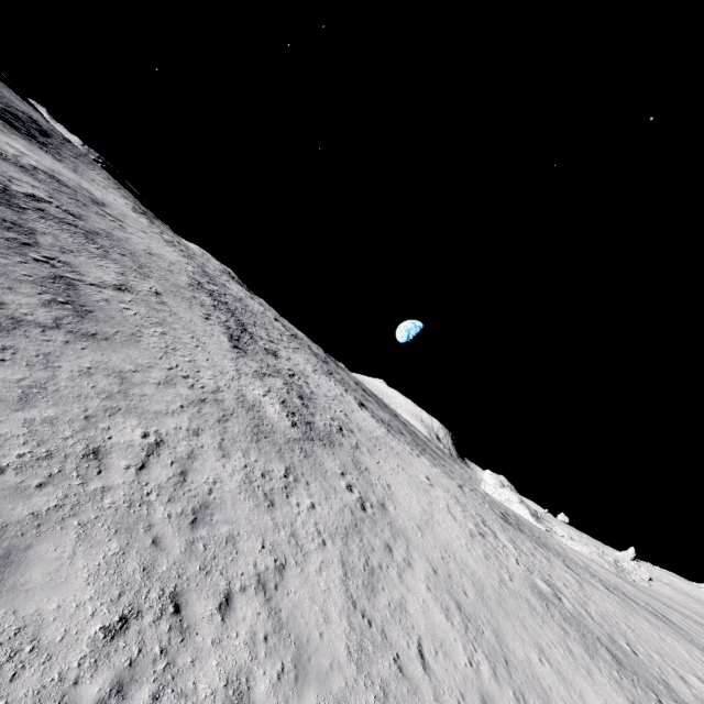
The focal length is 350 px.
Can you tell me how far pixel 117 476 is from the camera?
851 centimetres

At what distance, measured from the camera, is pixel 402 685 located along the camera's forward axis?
840 centimetres

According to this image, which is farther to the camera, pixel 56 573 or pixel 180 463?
pixel 180 463

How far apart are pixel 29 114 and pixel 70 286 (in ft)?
266

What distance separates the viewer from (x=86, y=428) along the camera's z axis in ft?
30.1

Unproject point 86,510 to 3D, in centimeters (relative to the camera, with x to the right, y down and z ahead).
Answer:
(-551, 330, 730)

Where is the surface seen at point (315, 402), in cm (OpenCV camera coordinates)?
(-274, 372, 2619)

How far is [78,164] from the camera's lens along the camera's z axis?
208 ft

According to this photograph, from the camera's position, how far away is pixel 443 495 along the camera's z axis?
25.1 metres

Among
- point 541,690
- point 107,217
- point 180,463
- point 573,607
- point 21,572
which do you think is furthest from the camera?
point 107,217

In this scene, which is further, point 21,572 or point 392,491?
point 392,491

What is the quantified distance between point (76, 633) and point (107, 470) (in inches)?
145

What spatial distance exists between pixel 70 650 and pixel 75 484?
3.35m

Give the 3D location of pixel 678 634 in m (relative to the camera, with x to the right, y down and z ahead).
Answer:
(23.14, 20.01, 24.97)

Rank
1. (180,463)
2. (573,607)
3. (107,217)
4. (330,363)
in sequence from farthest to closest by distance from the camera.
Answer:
(330,363)
(107,217)
(573,607)
(180,463)

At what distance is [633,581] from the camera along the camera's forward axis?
185ft

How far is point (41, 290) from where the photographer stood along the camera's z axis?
13.4m

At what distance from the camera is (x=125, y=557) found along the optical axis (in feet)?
23.0

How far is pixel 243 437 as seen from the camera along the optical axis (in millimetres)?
14062

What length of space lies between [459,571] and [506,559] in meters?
6.92

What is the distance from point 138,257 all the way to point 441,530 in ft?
95.2

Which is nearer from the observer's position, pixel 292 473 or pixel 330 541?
pixel 330 541

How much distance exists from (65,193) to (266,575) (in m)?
36.0
